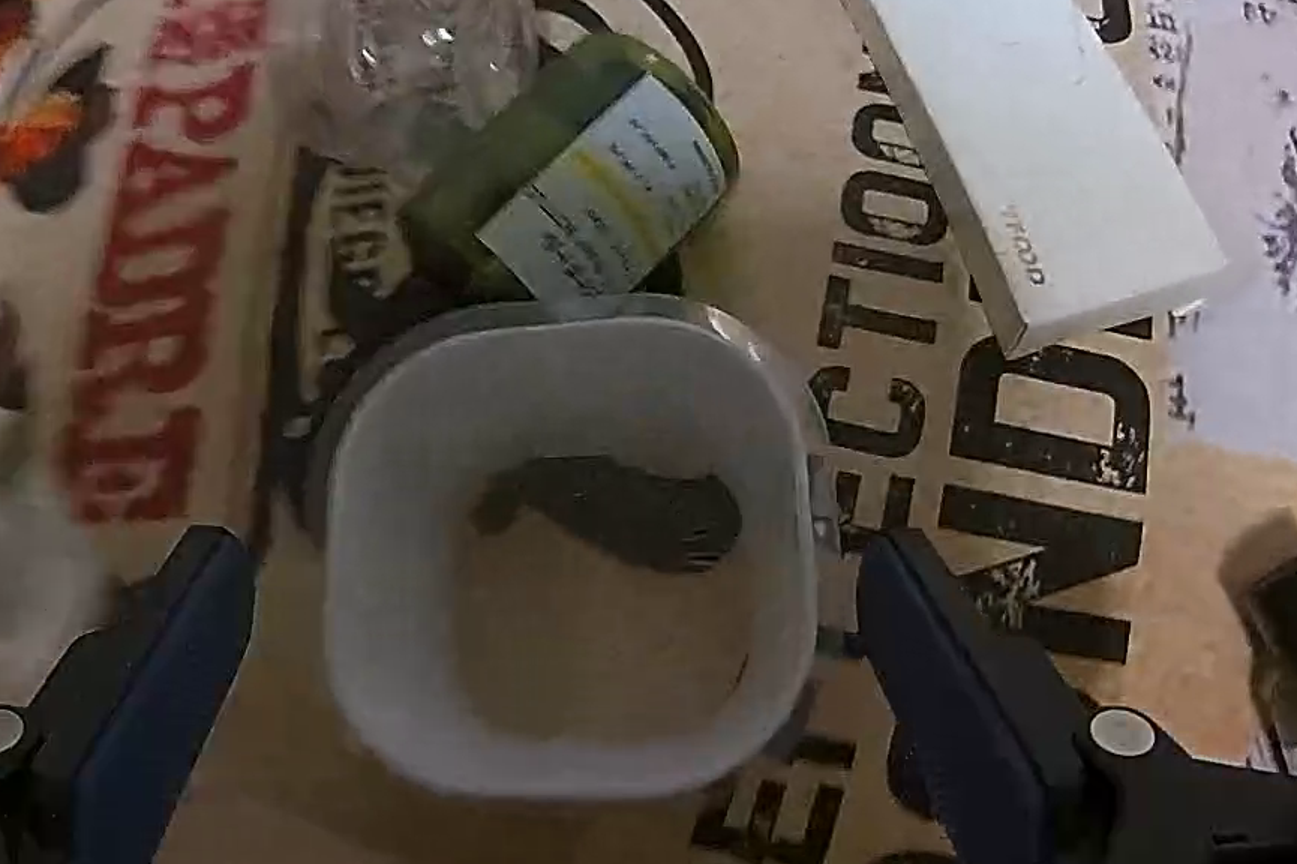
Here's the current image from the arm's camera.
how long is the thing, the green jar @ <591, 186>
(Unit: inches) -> roughly 2 inches
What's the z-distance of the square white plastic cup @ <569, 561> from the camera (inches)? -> roughly 6 inches
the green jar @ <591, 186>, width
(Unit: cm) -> roughly 4 centimetres
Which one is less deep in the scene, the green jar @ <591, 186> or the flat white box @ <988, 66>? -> the green jar
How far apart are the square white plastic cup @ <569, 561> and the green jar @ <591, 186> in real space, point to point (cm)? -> roughly 7 centimetres
